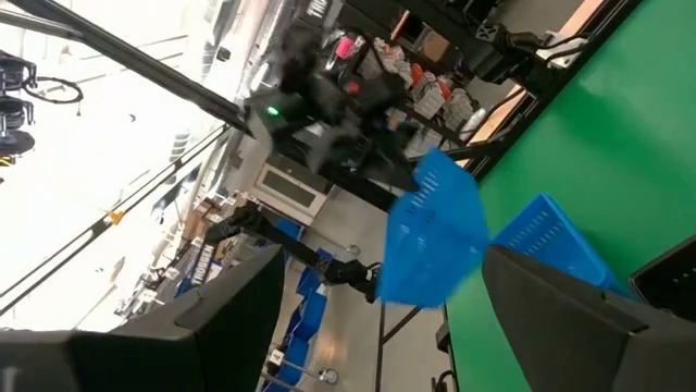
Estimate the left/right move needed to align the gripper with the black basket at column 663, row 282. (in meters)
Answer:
Right: 0.226 m.
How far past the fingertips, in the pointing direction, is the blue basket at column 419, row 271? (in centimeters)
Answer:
19.9 cm.
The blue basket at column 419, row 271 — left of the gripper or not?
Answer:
No.
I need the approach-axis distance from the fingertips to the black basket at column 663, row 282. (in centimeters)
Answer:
13.1 cm.
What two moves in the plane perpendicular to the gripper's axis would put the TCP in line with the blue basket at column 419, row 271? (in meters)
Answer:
Right: 0.056 m, down: 0.129 m.
